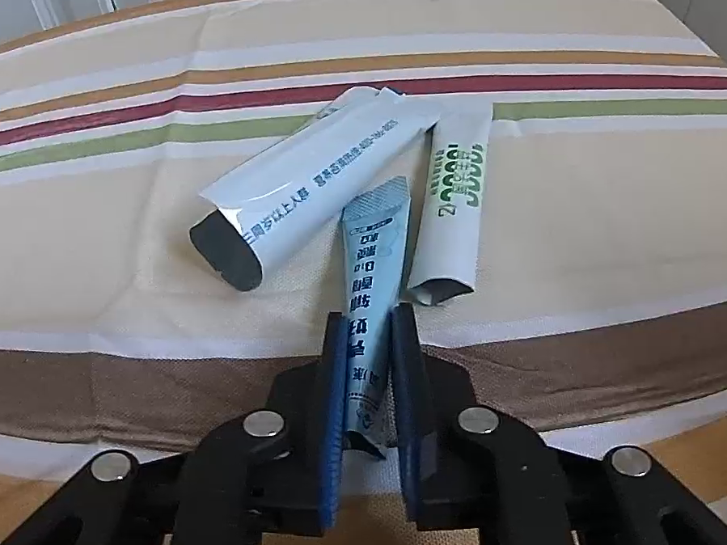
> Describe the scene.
Three opened packets with printed writing lie on a striped cloth. A black two-fingered gripper reaches in from the bottom, with its fingers on either side of a light blue packet. The other two packets are mostly white and lie just beyond it.
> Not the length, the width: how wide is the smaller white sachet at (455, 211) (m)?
0.017 m
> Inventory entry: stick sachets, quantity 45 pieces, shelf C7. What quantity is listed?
45 pieces
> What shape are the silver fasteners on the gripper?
Round
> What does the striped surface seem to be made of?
It seems to be made of woven fabric.
